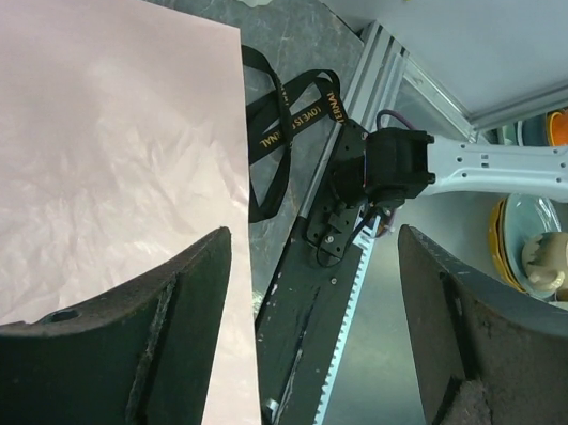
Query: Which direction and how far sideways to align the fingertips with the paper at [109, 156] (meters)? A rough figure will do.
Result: 0.20 meters left
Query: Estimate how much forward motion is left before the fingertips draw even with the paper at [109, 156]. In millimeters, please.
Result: 197 millimeters
